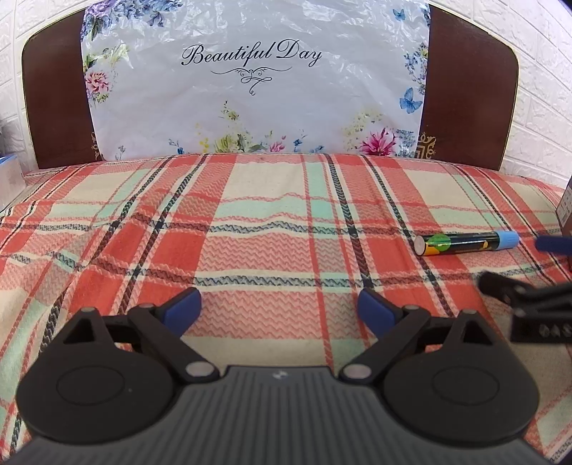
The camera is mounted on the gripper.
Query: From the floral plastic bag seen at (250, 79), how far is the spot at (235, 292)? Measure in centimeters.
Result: 26.1
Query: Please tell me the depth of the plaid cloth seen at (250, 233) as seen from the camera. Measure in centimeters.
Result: 19.4
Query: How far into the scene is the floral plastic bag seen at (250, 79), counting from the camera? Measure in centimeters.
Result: 28.9
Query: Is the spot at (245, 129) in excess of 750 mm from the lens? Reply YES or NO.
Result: NO
